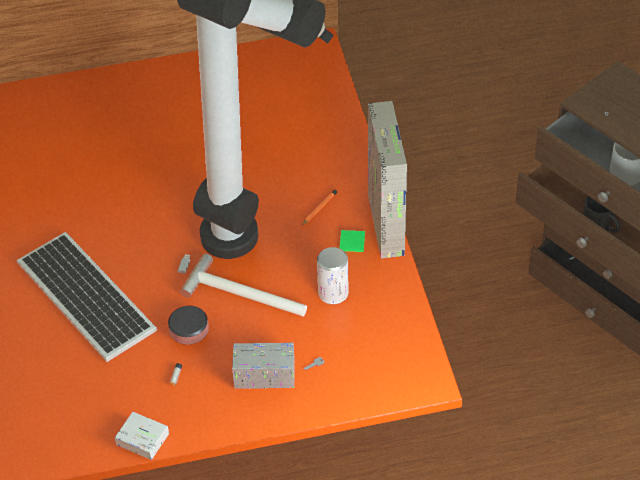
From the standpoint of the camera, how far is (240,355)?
313.4 cm

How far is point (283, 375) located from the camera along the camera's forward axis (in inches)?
123.19

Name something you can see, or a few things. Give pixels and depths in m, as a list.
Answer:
- can (332, 275): 3.225 m
- box (142, 435): 3.063 m

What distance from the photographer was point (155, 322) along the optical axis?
3285 mm

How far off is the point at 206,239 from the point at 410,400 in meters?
0.607

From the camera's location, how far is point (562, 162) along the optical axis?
3.923 meters

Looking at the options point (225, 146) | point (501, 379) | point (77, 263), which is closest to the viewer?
point (225, 146)

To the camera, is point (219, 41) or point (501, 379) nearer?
point (219, 41)

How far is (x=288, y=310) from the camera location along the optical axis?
328.0cm

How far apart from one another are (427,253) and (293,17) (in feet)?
5.059

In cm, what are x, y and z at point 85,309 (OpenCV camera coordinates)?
(-50.8, 15.0, 329.2)

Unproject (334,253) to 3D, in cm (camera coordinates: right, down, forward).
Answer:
(3.1, 2.9, 323.9)

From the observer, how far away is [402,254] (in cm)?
338.4

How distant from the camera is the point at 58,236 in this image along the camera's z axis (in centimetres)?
343.5

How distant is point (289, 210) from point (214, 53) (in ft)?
1.947

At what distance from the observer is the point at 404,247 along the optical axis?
3.367 metres

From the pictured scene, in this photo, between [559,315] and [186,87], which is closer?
[186,87]

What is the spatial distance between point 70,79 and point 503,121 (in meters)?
1.590
